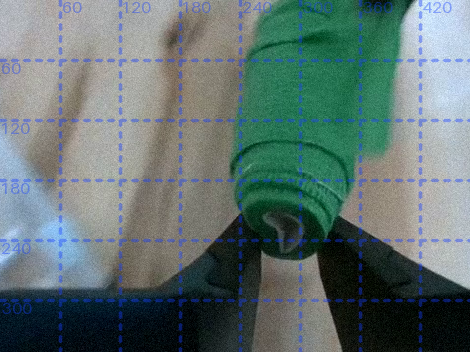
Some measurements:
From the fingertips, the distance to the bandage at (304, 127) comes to 4.0 cm.
